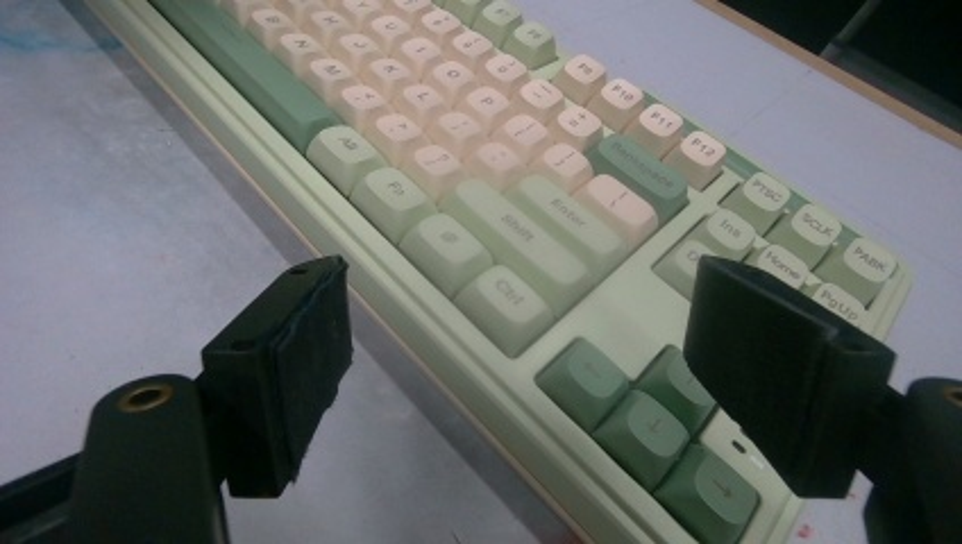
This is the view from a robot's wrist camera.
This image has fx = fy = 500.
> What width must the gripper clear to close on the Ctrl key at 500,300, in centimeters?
2.2 centimeters
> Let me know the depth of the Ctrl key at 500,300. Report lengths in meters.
0.130 meters
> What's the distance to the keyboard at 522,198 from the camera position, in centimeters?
15.5 centimeters
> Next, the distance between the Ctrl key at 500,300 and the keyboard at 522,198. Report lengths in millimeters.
40 millimeters
